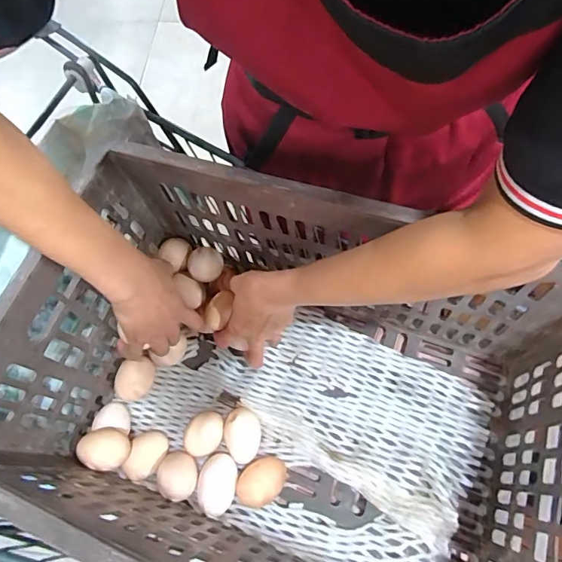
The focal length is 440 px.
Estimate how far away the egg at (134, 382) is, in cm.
54.0
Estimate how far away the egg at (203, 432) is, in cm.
50.2
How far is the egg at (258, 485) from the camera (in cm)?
46.9
